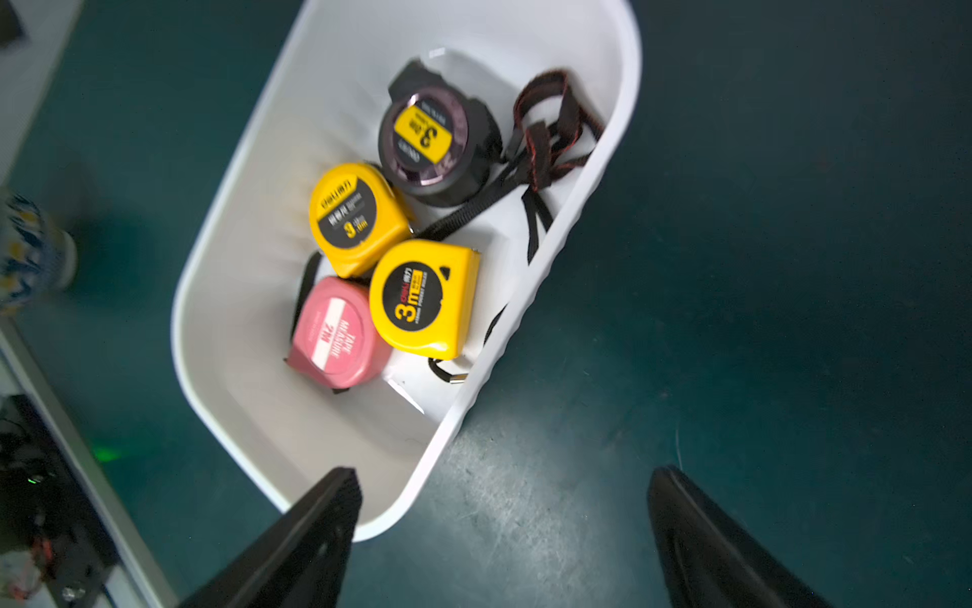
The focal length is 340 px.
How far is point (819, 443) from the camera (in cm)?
15.2
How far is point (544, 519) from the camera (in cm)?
18.5
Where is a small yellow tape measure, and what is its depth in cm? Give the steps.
Location: (359, 222)
Opposite edges: (322, 177), (384, 252)
Apparent size = √((384 − 322)² + (252 − 177)²) = 97 px
Physical size ≈ 5.6 cm
Distance from the camera = focal length × physical size ÷ apparent size = 340 × 5.6 ÷ 97 = 19.6 cm
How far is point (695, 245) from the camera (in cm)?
17.2
